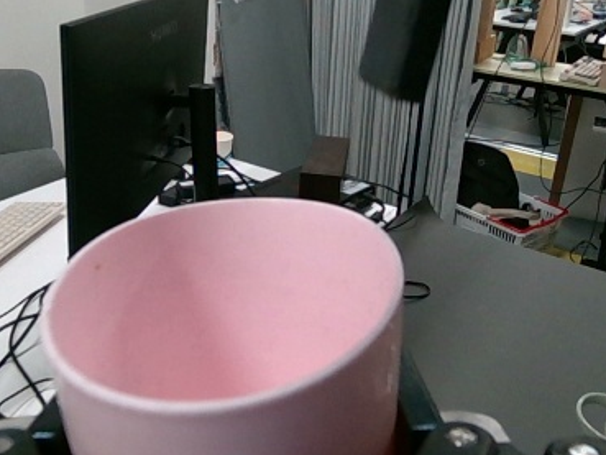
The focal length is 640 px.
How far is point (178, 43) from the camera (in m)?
1.048
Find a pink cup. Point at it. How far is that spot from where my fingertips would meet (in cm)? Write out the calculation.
Where the fingertips would meet: pixel (251, 401), depth ~ 16.4 cm
Pink cup: pixel (222, 334), depth ~ 15.6 cm
Ahead = object depth - fingertip depth = 15.6 - 16.4 = -0.8 cm
Right of the fingertips ~ -0.6 cm
Down from the fingertips ~ -2.0 cm
Straight-line distance = sqrt(ahead**2 + right**2 + down**2) = sqrt((-0.8)**2 + (-0.6)**2 + (-2.0)**2) = 2.2 cm
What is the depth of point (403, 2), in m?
0.193
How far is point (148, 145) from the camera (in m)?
0.977
